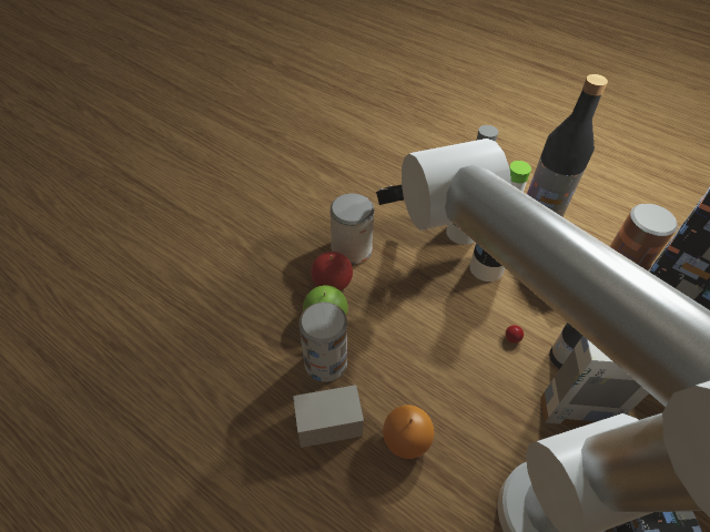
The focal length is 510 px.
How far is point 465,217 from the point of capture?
1.805ft

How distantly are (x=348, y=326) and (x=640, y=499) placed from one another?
0.491 metres

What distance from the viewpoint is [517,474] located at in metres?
0.651

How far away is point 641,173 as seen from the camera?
108.1cm

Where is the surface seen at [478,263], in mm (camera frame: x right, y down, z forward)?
(212, -5, 871)

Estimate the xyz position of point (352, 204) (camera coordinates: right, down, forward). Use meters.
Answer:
(-0.005, -0.103, 0.853)

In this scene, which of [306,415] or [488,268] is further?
[488,268]

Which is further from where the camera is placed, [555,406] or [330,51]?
[330,51]

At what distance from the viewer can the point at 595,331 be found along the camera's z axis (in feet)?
1.305

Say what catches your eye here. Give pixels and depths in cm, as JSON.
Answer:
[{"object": "block", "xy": [328, 416], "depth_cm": 67.6}, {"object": "can", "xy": [324, 340], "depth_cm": 67.4}, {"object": "bottle", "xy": [567, 151], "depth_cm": 81.6}]

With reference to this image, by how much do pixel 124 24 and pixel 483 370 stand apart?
1.392 m

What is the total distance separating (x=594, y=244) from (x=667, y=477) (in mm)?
185

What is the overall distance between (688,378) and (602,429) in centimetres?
20.6

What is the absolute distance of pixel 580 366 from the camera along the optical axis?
619 mm

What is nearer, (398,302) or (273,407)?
(273,407)

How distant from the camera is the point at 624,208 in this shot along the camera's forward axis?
1012 mm

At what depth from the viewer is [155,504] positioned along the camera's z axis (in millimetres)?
656

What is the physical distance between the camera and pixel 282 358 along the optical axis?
79.2 cm
